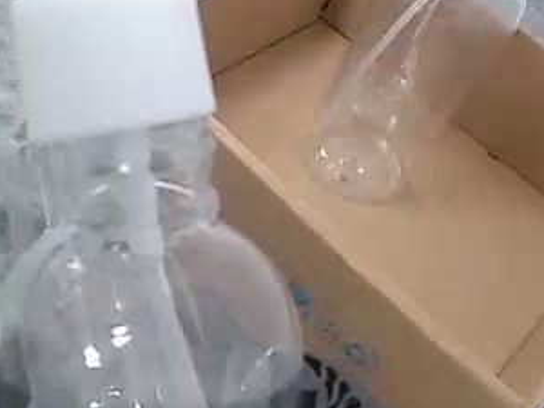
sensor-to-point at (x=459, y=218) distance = 32.8 centimetres.
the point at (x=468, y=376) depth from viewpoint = 20.5 centimetres.
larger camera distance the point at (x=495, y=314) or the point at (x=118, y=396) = The point at (x=495, y=314).
